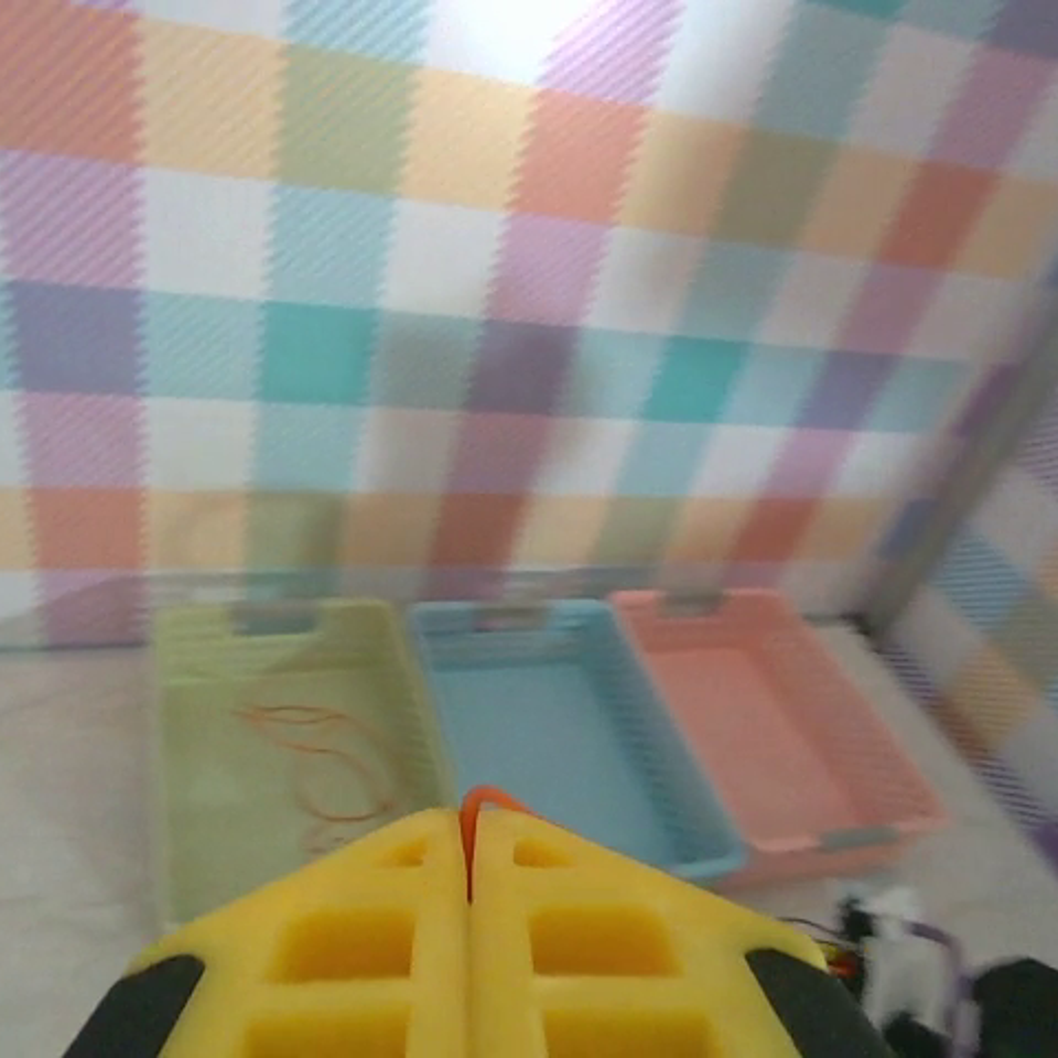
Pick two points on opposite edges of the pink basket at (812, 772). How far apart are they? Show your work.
Real size ≈ 29.4 cm
Opposite edges: (731, 592), (845, 874)
Size in the image = √((845 − 731)² + (874 − 592)²) = 304 px
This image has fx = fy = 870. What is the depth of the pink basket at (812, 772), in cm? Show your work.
Distance from the camera = focal length × real size ÷ size in the image = 870 × 29.4 ÷ 304 = 84.1 cm
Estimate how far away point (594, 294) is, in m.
0.718
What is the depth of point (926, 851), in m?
0.801
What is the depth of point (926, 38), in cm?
65.4
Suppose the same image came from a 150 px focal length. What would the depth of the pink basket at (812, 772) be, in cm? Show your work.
Distance from the camera = focal length × real size ÷ size in the image = 150 × 29.4 ÷ 304 = 14.5 cm
